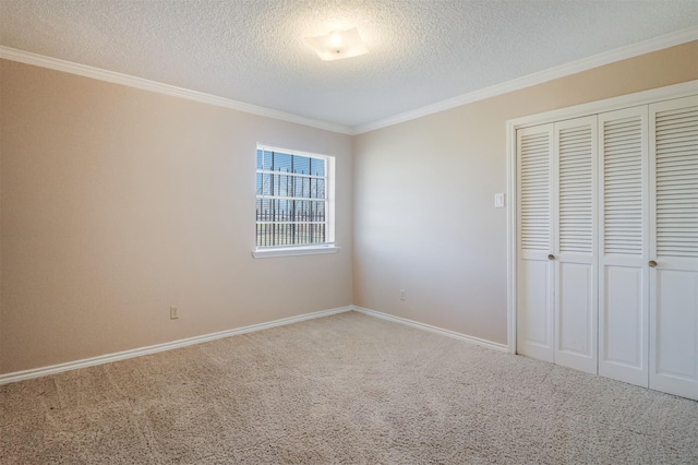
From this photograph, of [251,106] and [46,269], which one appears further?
[251,106]

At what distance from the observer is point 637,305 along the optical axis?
266cm

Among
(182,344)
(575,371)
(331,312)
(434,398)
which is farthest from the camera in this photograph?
(331,312)

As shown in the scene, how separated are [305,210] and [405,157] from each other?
1423 millimetres

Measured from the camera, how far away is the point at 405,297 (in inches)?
169

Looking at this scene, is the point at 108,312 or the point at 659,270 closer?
the point at 659,270

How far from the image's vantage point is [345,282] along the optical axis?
4.90m

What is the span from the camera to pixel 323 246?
15.5 ft

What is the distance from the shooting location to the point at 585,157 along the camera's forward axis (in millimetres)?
2898

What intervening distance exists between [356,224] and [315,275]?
0.92 m

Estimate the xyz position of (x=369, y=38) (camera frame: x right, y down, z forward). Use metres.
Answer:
(0.14, -1.37, 2.51)

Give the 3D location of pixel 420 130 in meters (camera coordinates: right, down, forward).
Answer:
(0.82, -1.17, 4.09)

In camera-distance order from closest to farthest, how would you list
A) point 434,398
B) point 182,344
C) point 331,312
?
point 434,398 < point 182,344 < point 331,312

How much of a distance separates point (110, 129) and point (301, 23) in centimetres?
197

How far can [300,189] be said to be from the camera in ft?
15.0

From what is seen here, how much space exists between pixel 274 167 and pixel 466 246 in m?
2.40

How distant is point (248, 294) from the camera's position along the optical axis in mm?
3963

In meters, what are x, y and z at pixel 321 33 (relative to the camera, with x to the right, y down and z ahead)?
(-0.19, -1.35, 2.41)

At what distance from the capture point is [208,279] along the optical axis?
3.67 meters

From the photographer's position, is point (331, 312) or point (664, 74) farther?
point (331, 312)

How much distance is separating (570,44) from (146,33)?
3.00 meters

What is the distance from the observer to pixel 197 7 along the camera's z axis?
215 centimetres

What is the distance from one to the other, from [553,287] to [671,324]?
0.78 metres
